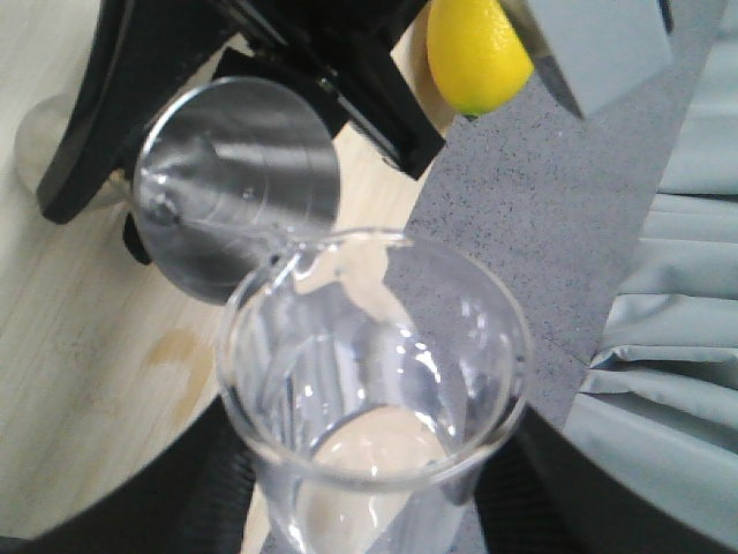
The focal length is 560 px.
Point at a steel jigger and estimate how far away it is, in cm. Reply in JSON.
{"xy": [236, 184], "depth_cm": 13.6}
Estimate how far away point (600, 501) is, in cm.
7.1
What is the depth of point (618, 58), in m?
0.119
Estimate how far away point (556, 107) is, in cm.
46.9
